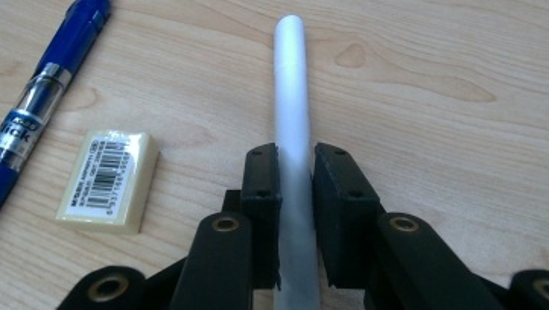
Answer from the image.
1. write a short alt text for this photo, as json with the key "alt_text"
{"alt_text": "black gripper jaws around a white stick on a light wood surface, with a blue pen and a cream block to the left"}
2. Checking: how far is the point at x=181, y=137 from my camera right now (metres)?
0.122 metres
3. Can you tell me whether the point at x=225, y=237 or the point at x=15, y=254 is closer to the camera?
the point at x=225, y=237
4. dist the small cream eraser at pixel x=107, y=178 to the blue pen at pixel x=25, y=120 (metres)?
0.043 metres
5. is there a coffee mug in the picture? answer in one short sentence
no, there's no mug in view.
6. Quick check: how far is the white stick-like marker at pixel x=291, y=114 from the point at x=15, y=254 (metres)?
0.098 metres
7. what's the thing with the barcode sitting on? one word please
table
